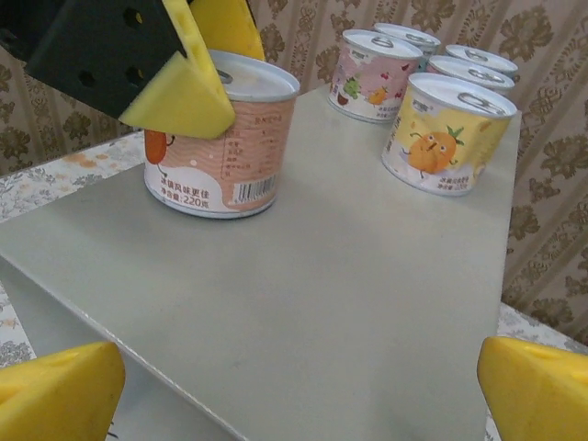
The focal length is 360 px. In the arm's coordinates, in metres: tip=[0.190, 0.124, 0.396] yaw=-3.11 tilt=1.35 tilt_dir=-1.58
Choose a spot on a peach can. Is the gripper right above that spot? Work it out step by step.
Peach can: at (225, 176)
Going straight down, the gripper lands at: (278, 419)
Error right in the image: about -0.033 m
Error up in the image: about 0.091 m
Image right, in the arm's axes = (cos(yaw), sin(yaw)) = (cos(-3.11), sin(-3.11)) = (-1.000, -0.032)
Image up, in the arm's axes = (-sin(yaw), cos(yaw)) = (0.032, -1.000)
Move = error right * image right + error up * image up = -0.033 * (-1.000, -0.032) + 0.091 * (0.032, -1.000) = (0.036, -0.090) m
Target = tip + move = (0.190, 0.124) + (0.036, -0.090) = (0.226, 0.034) m
Distance to move = sqrt(0.036^2 + (-0.090)^2) = 0.097 m
Lined up (within 0.02 m)? 0.097 >= 0.02, so no
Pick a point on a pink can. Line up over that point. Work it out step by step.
Pink can: at (377, 64)
Going straight down, the gripper lands at: (278, 419)
Error right in the image: about 0.068 m
Error up in the image: about 0.270 m
Image right, in the arm's axes = (cos(yaw), sin(yaw)) = (cos(-3.11), sin(-3.11)) = (-1.000, -0.032)
Image up, in the arm's axes = (-sin(yaw), cos(yaw)) = (0.032, -1.000)
Move = error right * image right + error up * image up = 0.068 * (-1.000, -0.032) + 0.270 * (0.032, -1.000) = (-0.059, -0.272) m
Target = tip + move = (0.190, 0.124) + (-0.059, -0.272) = (0.131, -0.148) m
Distance to move = sqrt((-0.059)^2 + (-0.272)^2) = 0.278 m
Lined up to begin with (within 0.02 m)? 0.278 >= 0.02, so no
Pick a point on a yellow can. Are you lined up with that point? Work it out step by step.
Yellow can: at (452, 121)
Going straight down, the gripper lands at: (278, 419)
Error right in the image: about 0.097 m
Error up in the image: about 0.163 m
Image right, in the arm's axes = (cos(yaw), sin(yaw)) = (cos(-3.11), sin(-3.11)) = (-1.000, -0.032)
Image up, in the arm's axes = (-sin(yaw), cos(yaw)) = (0.032, -1.000)
Move = error right * image right + error up * image up = 0.097 * (-1.000, -0.032) + 0.163 * (0.032, -1.000) = (-0.092, -0.166) m
Target = tip + move = (0.190, 0.124) + (-0.092, -0.166) = (0.098, -0.042) m
Distance to move = sqrt((-0.092)^2 + (-0.166)^2) = 0.190 m
Lined up (within 0.02 m)? 0.190 >= 0.02, so no
